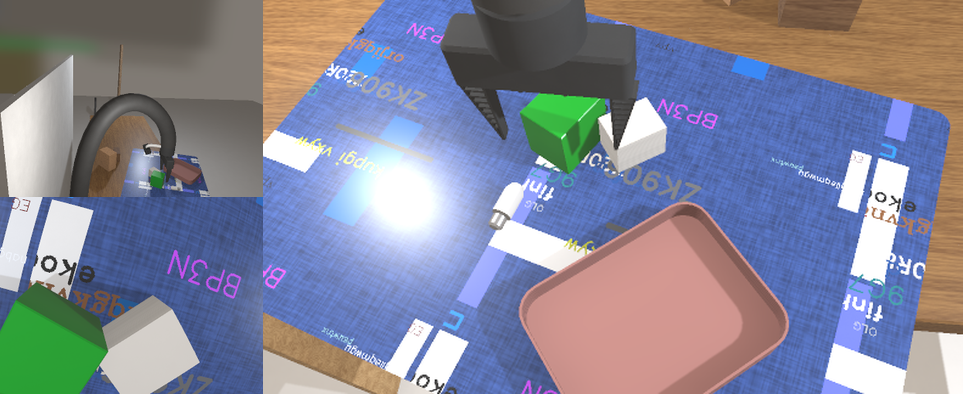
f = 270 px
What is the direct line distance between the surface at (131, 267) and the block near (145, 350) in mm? 59
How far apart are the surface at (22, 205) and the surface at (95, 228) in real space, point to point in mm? 50
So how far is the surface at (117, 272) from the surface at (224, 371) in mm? 120
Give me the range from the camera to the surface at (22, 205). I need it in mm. 157
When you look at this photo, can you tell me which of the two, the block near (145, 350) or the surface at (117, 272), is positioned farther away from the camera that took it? surface at (117, 272)
